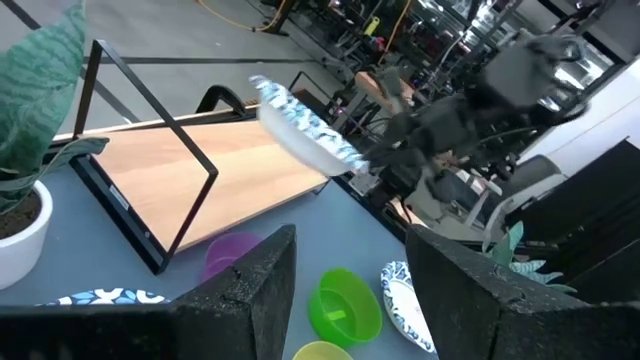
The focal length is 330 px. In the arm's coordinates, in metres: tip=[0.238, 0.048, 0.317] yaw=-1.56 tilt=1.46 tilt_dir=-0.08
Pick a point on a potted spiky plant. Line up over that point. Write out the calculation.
Potted spiky plant: at (41, 63)
Going straight down, the gripper lands: below the picture
Offset right in the picture ≈ -0.202 m
Offset up in the picture ≈ 0.174 m
Picture right, in the arm's axes = (cos(yaw), sin(yaw)) = (cos(-1.56), sin(-1.56)) = (0.011, -1.000)
Picture up, in the arm's axes = (-sin(yaw), cos(yaw)) = (1.000, 0.011)
Move = offset right × picture right + offset up × picture up = -0.202 × (0.011, -1.000) + 0.174 × (1.000, 0.011) = (0.172, 0.204) m
New position = tip + move = (0.238, 0.048) + (0.172, 0.204) = (0.410, 0.252) m
Length of the move = √(0.172² + 0.204²) = 0.267 m
Already lined up (within 0.02 m)? 0.267 ≥ 0.02, so no
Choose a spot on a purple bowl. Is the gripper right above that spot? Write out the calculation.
Purple bowl: at (232, 245)
Going straight down, the gripper lands: below the picture
Offset right in the picture ≈ 0.022 m
Offset up in the picture ≈ 0.273 m
Picture right, in the arm's axes = (cos(yaw), sin(yaw)) = (cos(-1.56), sin(-1.56)) = (0.011, -1.000)
Picture up, in the arm's axes = (-sin(yaw), cos(yaw)) = (1.000, 0.011)
Move = offset right × picture right + offset up × picture up = 0.022 × (0.011, -1.000) + 0.273 × (1.000, 0.011) = (0.273, -0.019) m
New position = tip + move = (0.238, 0.048) + (0.273, -0.019) = (0.511, 0.029) m
Length of the move = √(0.273² + (-0.019)²) = 0.274 m
Lined up (within 0.02 m)? 0.274 ≥ 0.02, so no
